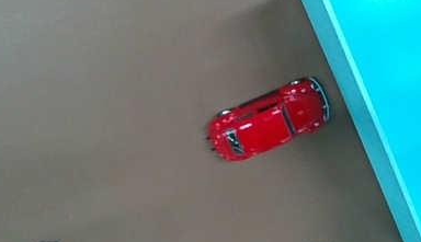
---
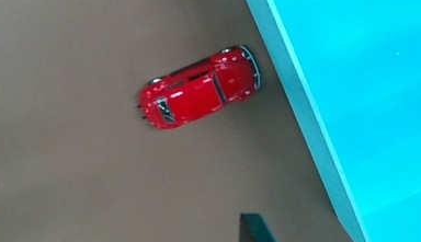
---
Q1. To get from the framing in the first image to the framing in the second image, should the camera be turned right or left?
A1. right

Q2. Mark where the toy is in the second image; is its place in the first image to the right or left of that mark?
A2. right

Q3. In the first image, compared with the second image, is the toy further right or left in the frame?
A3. right

